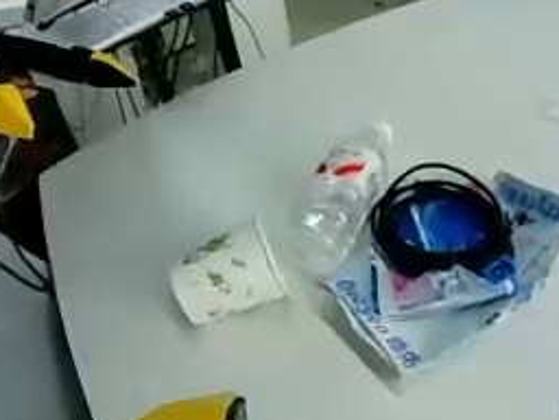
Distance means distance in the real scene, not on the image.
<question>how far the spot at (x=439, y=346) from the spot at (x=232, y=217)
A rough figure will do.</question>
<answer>approx. 10 inches</answer>
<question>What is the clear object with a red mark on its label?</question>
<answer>A plastic bottle.</answer>
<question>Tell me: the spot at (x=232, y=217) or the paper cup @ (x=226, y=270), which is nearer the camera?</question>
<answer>the paper cup @ (x=226, y=270)</answer>
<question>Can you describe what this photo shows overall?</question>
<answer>A pale tabletop holds a paper cup lying on its side, a clear plastic bottle, and some blue and white plastic packaging with a coil of black cable on top. Yellow and black parts show at the left and bottom edges, and there is some equipment with cables in the background.</answer>
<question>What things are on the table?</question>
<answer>A paper cup, a clear plastic bottle, a coiled black cable and some blue and white packaging.</answer>
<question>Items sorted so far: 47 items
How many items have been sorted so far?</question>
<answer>47 items.</answer>
